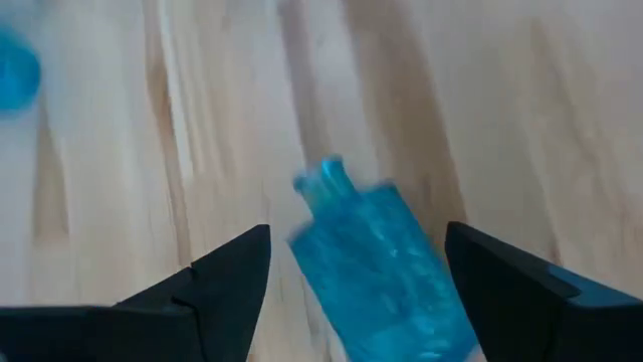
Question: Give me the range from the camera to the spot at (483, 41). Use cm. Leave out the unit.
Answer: 20.2

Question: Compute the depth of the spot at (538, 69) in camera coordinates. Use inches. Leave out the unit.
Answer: 7.7

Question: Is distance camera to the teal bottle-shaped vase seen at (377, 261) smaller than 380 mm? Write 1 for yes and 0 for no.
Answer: 1

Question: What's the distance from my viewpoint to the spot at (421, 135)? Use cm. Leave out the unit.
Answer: 20.2

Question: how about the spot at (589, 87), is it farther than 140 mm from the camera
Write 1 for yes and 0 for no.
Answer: 1

